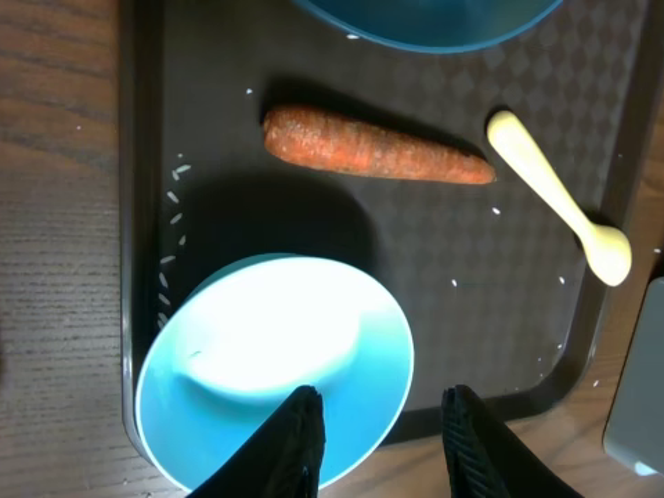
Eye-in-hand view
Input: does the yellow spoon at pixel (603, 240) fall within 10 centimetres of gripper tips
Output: No
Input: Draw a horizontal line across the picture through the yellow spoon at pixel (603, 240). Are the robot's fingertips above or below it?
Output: Below
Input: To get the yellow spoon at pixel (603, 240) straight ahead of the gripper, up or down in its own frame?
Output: Down
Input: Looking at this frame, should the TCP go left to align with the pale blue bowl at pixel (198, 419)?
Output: Yes
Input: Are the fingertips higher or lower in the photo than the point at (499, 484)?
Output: Higher
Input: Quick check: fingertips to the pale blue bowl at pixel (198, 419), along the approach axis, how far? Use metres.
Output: 0.086 metres
